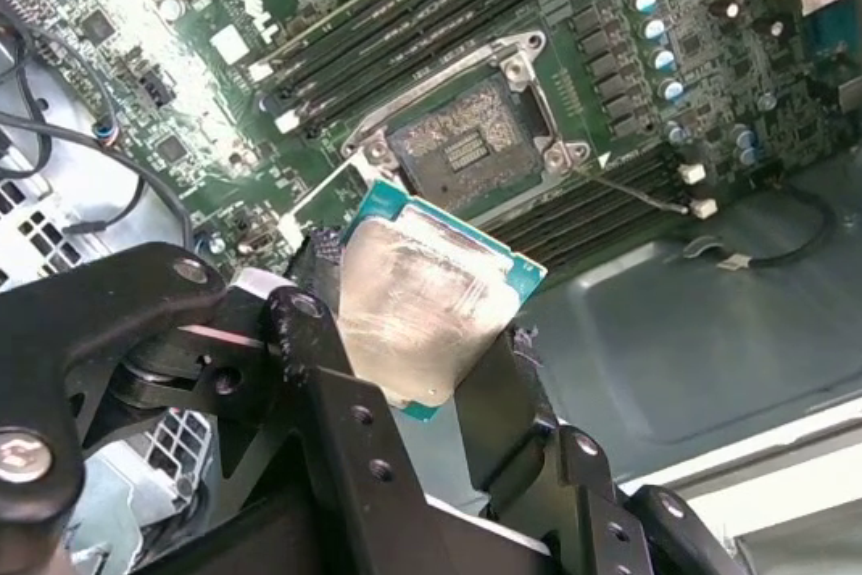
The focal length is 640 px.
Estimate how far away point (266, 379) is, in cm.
10.7
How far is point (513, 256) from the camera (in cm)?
14.2
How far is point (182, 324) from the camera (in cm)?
9.8
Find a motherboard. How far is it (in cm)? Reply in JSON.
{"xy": [553, 105], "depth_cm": 29.1}
